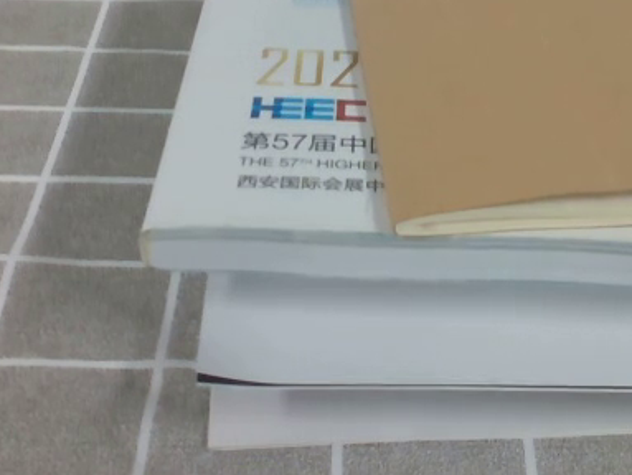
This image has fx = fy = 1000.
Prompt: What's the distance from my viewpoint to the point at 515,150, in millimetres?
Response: 257

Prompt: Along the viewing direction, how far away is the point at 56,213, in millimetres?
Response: 320

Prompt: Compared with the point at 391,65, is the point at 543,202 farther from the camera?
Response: Nope

